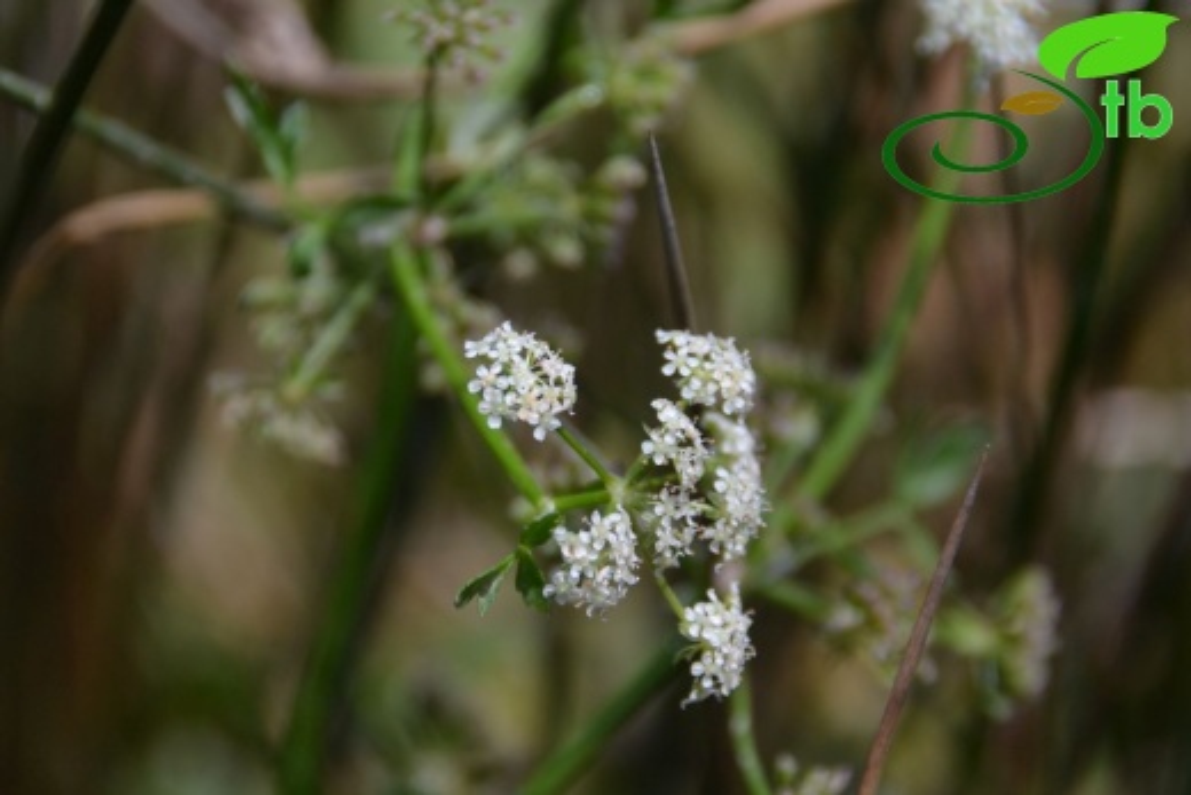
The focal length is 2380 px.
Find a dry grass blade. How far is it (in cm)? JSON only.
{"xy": [672, 246], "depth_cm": 28.5}
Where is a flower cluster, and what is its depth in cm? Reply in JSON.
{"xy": [667, 512], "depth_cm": 27.7}
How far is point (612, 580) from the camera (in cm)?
27.7
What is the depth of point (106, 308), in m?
0.42
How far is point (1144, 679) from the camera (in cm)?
40.4
